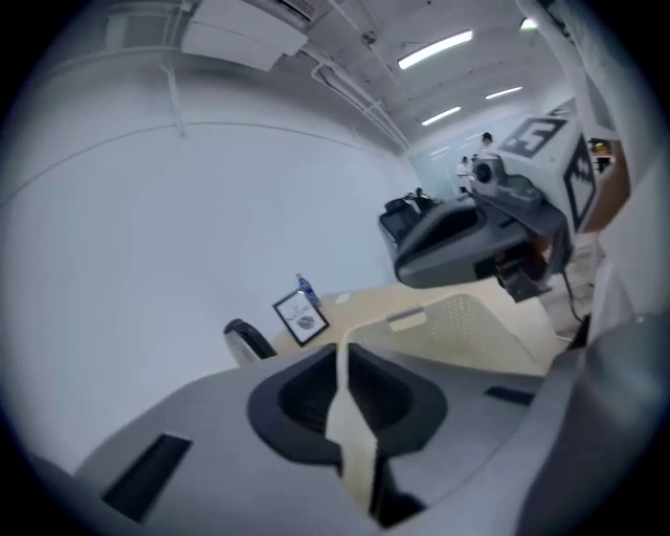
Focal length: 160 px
The picture puts pixel (386, 196) at a depth of 2.303 meters.
Looking at pixel (464, 172) and pixel (366, 147), what sits nearer the lens is pixel (366, 147).
Measured from the camera, the closer of pixel (429, 352) and pixel (296, 329) is pixel (429, 352).
